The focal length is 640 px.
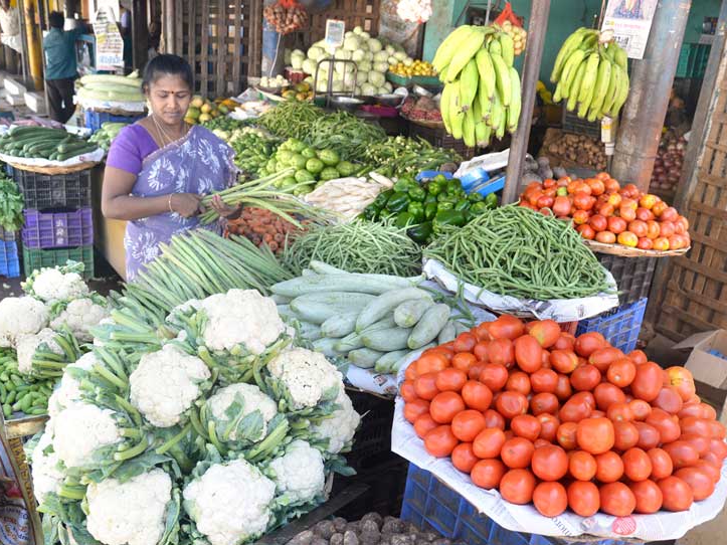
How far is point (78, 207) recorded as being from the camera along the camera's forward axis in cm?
553

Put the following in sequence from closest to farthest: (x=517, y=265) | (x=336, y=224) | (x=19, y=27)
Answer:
1. (x=517, y=265)
2. (x=336, y=224)
3. (x=19, y=27)

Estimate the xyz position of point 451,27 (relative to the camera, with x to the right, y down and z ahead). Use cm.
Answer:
(122, -339, 889)

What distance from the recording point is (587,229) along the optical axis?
3619 millimetres

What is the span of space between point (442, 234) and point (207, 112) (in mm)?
5062

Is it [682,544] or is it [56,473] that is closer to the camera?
[56,473]

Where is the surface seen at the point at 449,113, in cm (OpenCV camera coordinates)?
(47, -86, 346)

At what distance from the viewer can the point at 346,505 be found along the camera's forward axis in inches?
75.6

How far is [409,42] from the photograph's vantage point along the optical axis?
31.0 ft

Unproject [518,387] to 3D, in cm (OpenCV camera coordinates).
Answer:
(43, 32, 177)

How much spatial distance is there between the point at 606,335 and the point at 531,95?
1.27m

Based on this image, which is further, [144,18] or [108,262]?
[144,18]

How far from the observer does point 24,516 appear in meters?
2.60

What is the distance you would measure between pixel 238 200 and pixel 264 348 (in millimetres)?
1372

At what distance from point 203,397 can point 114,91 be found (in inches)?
250

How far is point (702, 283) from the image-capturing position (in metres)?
4.98

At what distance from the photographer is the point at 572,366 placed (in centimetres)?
183

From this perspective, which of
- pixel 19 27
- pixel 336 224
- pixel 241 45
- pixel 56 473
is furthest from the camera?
pixel 19 27

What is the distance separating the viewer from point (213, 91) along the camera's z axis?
27.9ft

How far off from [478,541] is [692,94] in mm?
8081

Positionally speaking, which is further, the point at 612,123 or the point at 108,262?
the point at 108,262

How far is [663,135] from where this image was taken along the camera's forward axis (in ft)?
23.7

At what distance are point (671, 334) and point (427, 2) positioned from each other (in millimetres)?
4654
